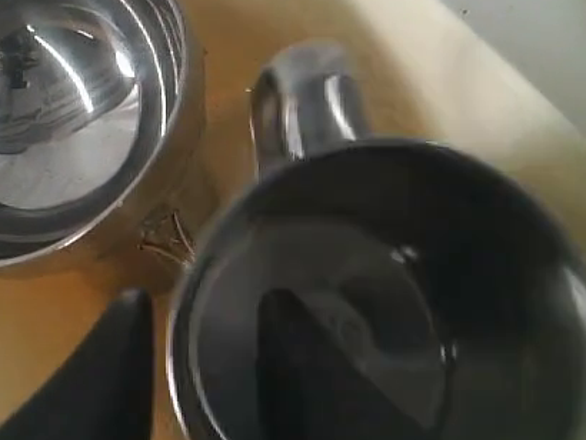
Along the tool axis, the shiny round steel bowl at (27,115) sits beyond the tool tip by 5.7 in.
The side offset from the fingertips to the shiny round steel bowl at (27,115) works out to 2.5 in to the left.
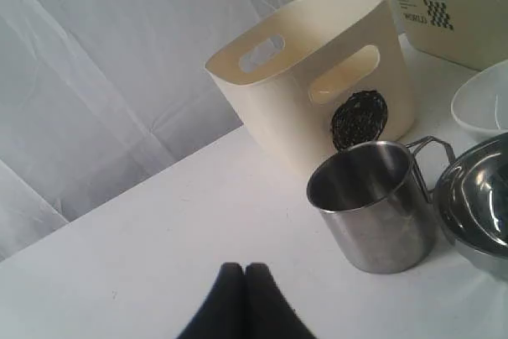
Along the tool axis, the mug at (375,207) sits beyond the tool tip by 6.2 in.
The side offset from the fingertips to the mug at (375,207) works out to 3.6 in to the right.
